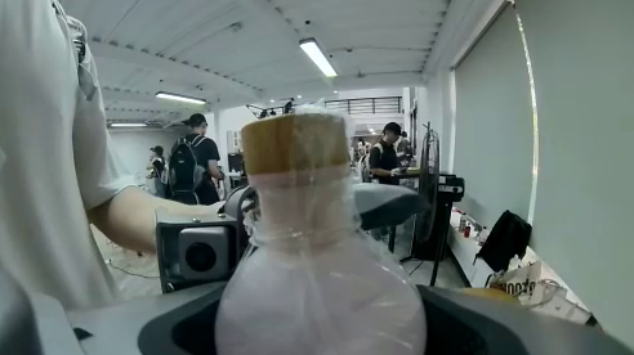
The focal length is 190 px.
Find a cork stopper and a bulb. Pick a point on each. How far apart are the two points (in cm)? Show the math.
Cork stopper: at (294, 142), depth ≈ 7.2 cm
Bulb: at (322, 329), depth ≈ 6.5 cm
Offset in the image plane ≈ 7.2 cm
Depth offset = 7.2 - 6.5 = 0.7 cm
Distance = √(offset in the image plane² + depth offset²) = √(7.2² + 0.7²) = 7.2 cm
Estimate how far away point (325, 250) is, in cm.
7.8
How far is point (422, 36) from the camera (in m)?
2.238
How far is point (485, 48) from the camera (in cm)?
149.2
